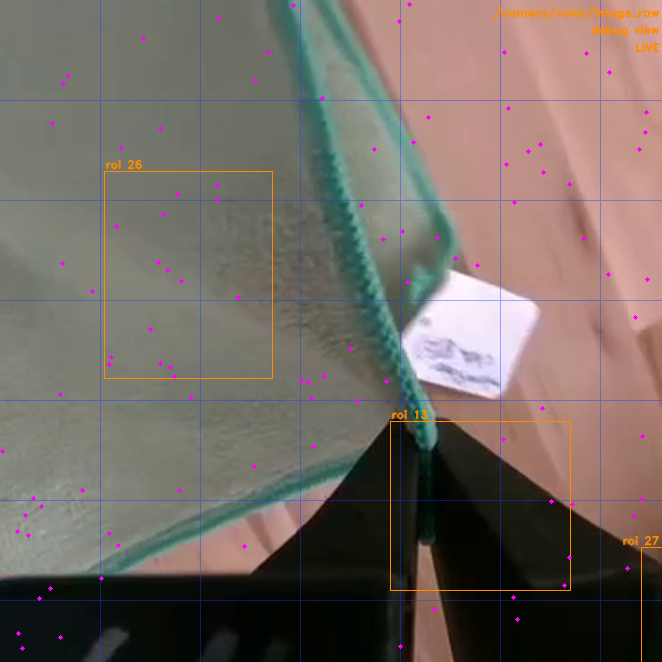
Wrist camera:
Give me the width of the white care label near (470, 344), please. From the image, the width of the white care label near (470, 344) is estimated at 0.037 m.
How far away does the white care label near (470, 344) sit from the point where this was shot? Seen from the camera, the white care label near (470, 344) lies at a depth of 0.202 m.
